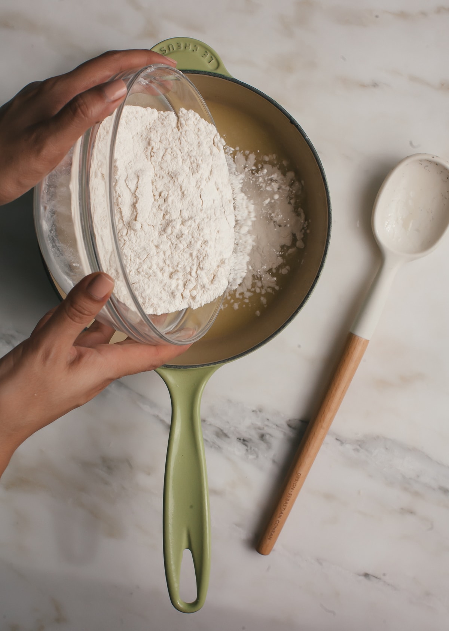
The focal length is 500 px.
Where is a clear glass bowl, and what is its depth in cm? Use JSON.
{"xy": [78, 219], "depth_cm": 25.0}
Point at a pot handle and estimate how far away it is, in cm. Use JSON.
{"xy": [186, 484], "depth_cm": 33.1}
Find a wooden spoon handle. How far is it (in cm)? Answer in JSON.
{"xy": [313, 439], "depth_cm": 36.0}
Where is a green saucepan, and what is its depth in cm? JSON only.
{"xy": [232, 324], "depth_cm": 35.9}
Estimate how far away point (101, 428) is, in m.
0.38
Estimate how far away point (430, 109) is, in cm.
36.6
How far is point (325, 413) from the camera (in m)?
0.36
